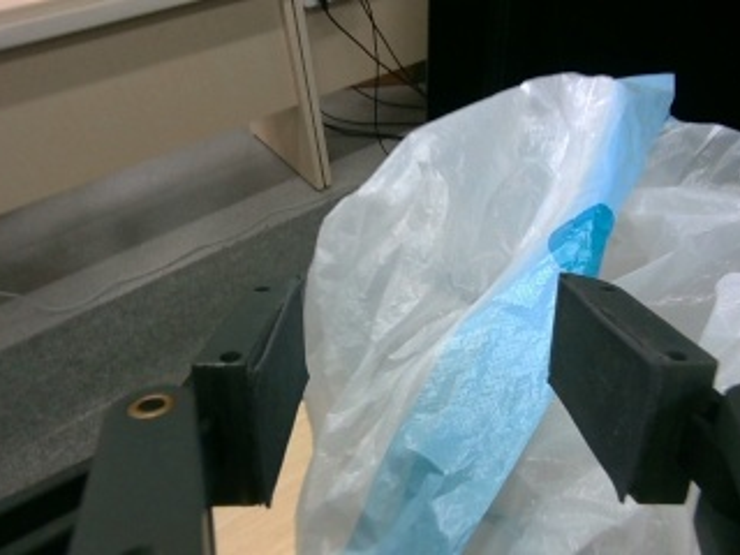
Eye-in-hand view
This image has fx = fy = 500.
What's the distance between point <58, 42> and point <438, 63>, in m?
Just about 0.948 metres.
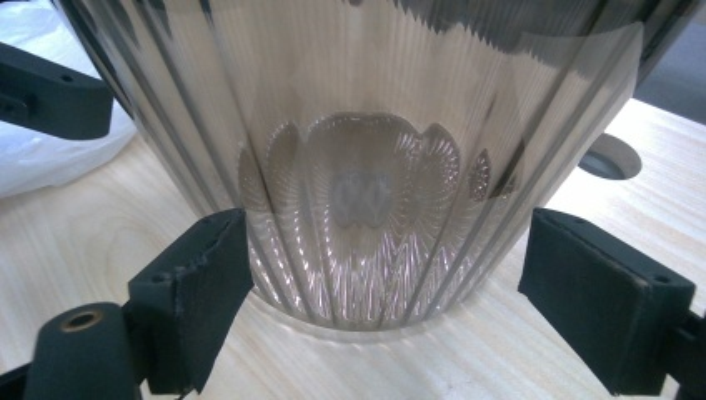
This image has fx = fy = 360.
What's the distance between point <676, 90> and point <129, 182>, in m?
Just about 1.843 metres.
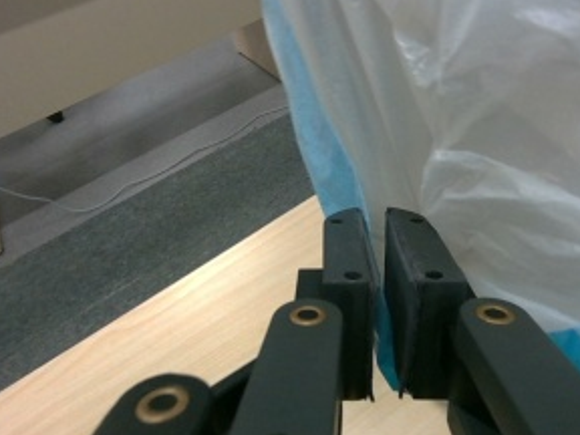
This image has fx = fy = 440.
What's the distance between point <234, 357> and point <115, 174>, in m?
Just about 1.462 metres.
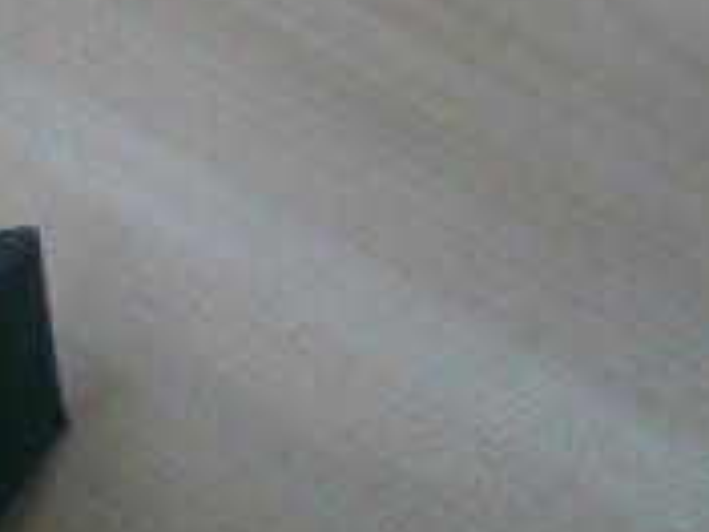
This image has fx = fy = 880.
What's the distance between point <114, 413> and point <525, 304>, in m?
Just about 0.048 metres.
